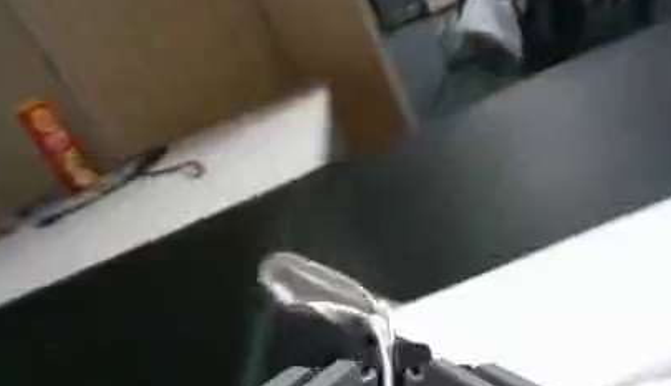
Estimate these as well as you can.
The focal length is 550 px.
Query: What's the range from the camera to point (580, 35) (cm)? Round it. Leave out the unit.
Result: 152
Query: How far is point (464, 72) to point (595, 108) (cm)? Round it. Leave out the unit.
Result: 344
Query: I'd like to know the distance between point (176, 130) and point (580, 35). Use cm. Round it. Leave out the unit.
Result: 113
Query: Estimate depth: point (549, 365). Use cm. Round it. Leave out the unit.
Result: 26
